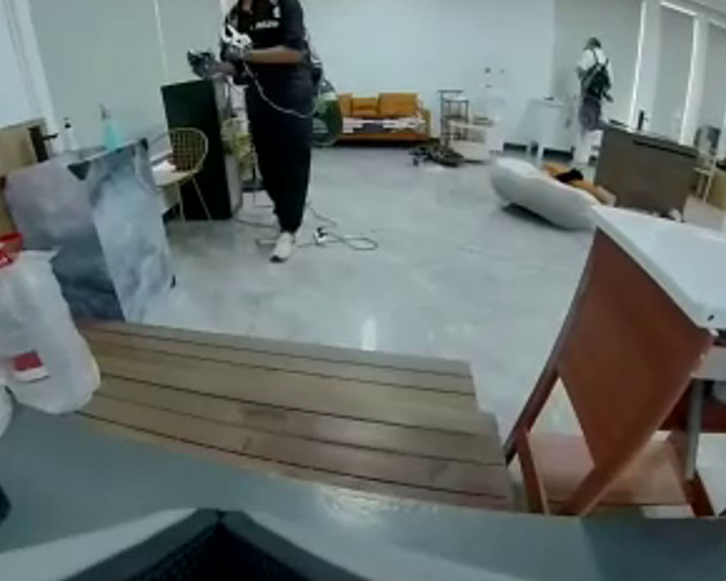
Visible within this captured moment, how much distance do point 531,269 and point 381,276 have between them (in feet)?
3.235

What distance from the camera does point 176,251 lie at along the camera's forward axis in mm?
2228

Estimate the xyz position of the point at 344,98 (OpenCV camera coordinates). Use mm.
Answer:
(-147, -2727, 5248)

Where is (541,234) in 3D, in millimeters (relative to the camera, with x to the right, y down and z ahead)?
(1353, -422, 2929)

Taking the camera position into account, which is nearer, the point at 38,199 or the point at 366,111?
the point at 38,199

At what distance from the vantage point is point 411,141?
5.379 m

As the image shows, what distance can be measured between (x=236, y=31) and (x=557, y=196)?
2.558 metres

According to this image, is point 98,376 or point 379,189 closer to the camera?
point 98,376

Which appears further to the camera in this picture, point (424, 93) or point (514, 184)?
point (424, 93)

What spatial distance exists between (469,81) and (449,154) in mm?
1326

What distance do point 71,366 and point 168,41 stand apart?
313.7cm

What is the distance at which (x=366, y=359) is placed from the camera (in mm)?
1293

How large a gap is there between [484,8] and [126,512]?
6209mm

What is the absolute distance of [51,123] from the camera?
1346 mm

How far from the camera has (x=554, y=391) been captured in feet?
4.828

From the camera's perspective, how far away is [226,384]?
1.061 metres

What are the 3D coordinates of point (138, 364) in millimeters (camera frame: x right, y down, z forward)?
(-727, 245, 1074)

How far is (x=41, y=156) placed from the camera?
4.179 feet

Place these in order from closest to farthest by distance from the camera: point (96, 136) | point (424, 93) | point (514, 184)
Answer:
point (96, 136) → point (514, 184) → point (424, 93)

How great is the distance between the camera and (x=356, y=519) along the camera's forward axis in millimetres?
635

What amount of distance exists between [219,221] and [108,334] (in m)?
1.614

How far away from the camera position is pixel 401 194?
346.4cm

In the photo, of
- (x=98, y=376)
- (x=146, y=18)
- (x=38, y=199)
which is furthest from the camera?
(x=146, y=18)
